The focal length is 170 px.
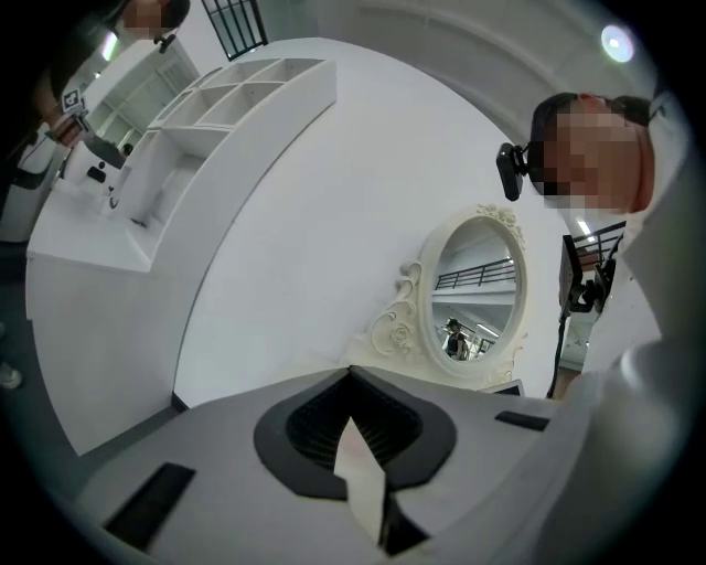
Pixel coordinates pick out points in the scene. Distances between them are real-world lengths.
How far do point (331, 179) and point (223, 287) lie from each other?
0.599m

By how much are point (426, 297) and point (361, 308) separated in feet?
0.696

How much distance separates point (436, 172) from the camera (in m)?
0.604

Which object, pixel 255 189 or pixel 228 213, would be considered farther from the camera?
pixel 255 189

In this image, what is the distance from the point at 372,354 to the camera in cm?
48.7

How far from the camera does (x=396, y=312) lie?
19.79 inches

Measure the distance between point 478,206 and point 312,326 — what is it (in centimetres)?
77.0

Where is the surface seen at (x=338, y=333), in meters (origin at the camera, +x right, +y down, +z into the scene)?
(-0.049, 0.170, 0.535)

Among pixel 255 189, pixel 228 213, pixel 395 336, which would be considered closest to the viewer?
pixel 395 336

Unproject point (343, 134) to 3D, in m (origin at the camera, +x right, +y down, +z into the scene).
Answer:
(-0.043, -0.689, 0.622)

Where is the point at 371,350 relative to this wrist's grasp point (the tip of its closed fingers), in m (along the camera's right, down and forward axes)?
(0.048, 0.155, 0.378)

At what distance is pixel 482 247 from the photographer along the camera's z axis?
570 mm

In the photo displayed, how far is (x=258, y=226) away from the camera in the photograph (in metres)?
0.575

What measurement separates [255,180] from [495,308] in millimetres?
1114

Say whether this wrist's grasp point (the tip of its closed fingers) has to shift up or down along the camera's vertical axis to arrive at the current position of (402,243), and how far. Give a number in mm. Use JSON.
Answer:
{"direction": "up", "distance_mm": 192}

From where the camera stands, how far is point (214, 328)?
535 millimetres

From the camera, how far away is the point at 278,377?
1.694ft

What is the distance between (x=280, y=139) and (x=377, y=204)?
511 mm

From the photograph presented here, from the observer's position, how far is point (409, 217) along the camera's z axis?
0.579 m

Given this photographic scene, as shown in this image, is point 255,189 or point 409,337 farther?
point 255,189

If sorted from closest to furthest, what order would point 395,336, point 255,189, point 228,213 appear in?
1. point 395,336
2. point 228,213
3. point 255,189

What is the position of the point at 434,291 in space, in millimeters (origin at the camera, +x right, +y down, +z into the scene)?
(277, 33, 534)

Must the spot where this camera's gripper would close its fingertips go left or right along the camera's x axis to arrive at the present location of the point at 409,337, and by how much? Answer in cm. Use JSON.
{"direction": "right", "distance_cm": 17.0}

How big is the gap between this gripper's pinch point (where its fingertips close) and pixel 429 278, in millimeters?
464

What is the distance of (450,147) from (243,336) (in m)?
1.252

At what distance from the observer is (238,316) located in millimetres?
541

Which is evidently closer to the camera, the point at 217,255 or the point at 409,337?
the point at 409,337
